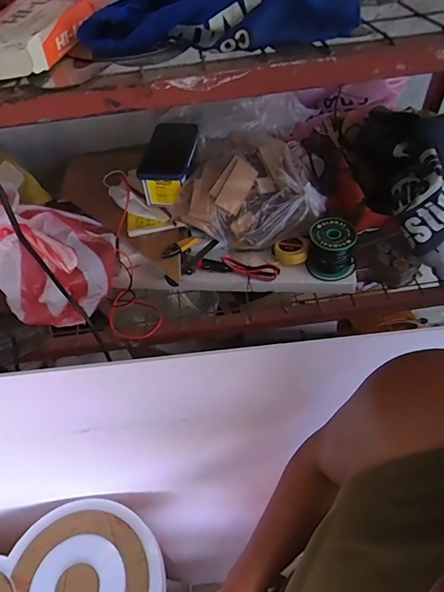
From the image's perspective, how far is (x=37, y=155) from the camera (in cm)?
88.9

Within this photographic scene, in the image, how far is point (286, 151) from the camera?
2.137 feet

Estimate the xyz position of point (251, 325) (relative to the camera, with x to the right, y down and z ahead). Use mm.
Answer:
(48, 48, 663)

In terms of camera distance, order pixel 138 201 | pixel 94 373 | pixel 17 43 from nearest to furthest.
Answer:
pixel 17 43 < pixel 94 373 < pixel 138 201

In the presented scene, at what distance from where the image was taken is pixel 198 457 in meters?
0.72

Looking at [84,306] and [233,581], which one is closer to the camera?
[233,581]

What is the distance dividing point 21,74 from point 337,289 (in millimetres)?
512

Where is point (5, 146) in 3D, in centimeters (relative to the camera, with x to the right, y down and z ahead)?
(-46.2, -31.9, 87.9)

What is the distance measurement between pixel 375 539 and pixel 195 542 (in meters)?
0.94

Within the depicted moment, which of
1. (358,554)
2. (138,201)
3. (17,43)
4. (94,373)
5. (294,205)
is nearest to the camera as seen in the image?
(358,554)

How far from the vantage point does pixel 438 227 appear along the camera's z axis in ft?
1.98

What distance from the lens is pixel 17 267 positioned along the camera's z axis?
618 millimetres

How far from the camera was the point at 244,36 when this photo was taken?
1.178 feet

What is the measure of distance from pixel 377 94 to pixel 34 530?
1075 millimetres

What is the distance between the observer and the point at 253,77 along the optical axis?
1.211ft

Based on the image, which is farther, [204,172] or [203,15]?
[204,172]

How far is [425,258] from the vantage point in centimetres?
64.8

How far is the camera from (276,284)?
0.68 meters

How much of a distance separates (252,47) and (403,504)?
38.0 centimetres

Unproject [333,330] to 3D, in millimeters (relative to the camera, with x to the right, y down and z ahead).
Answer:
(182, 56, 674)

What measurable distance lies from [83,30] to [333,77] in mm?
234

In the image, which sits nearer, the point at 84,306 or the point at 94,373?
the point at 94,373

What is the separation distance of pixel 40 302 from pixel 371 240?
0.54 m
